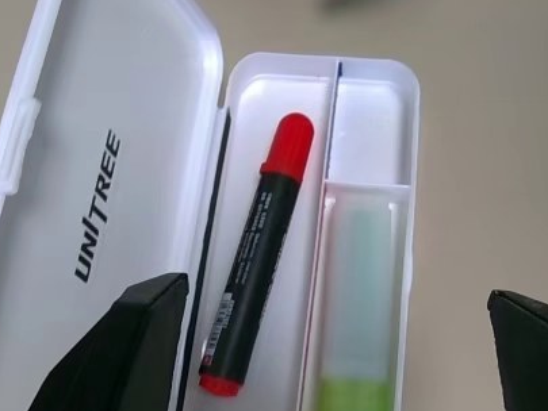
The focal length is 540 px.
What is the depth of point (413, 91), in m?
0.238
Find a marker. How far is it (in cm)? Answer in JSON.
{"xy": [226, 358], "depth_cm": 20.4}
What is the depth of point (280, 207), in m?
0.222
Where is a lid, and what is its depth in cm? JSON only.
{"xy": [88, 211], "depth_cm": 17.8}
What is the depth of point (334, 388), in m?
0.206
